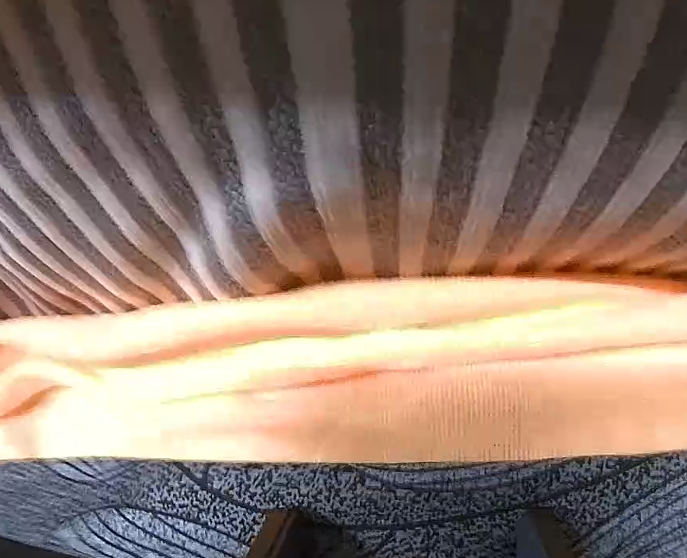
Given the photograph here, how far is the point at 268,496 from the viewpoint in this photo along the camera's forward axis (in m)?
0.125

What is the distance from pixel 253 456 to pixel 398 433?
41 millimetres

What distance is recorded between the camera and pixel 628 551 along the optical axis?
0.102 meters

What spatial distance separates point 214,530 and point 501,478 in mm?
85

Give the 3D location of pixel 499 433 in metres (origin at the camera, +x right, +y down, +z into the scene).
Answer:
(0.039, 0.038, 0.114)

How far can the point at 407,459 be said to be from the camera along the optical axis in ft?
0.388

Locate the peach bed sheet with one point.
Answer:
(442, 399)

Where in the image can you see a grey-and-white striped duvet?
(402, 90)

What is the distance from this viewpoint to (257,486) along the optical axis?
0.415ft

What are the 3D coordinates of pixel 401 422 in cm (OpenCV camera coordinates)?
(1.4, 3.6, 11.9)

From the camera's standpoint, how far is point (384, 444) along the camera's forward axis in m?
0.119

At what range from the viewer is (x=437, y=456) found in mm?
117

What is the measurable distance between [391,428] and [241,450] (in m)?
0.043

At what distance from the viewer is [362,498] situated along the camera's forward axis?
4.71 inches

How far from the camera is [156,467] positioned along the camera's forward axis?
0.442ft

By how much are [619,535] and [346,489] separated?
3.08 inches
